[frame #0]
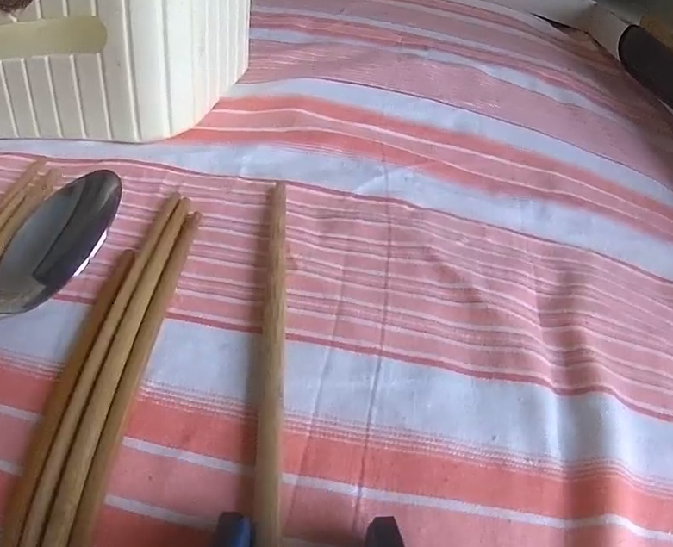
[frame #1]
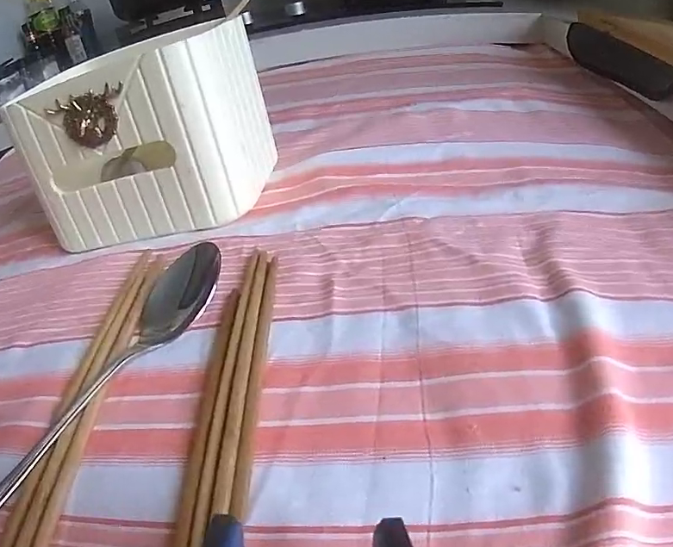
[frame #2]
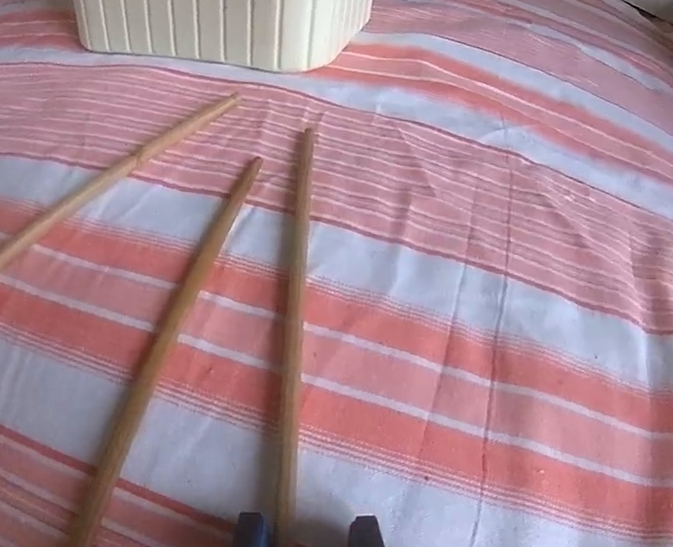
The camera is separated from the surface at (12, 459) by 4.6 inches.
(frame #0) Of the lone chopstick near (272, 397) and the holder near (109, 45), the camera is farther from the holder.
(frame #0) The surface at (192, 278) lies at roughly 6.9 inches from the camera.
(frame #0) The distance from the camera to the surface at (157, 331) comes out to 6.1 inches.
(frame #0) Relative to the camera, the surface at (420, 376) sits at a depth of 6.1 inches.
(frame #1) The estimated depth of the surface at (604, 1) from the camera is 33.8 inches.
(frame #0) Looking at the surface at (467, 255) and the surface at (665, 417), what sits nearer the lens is the surface at (665, 417).
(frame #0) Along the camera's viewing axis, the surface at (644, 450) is 5.6 inches out.
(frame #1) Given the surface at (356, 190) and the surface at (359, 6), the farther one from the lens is the surface at (359, 6).
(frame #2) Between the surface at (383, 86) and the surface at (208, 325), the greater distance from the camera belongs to the surface at (383, 86).
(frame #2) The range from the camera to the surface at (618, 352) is 6.6 inches.
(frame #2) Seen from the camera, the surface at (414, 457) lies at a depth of 5.3 inches.
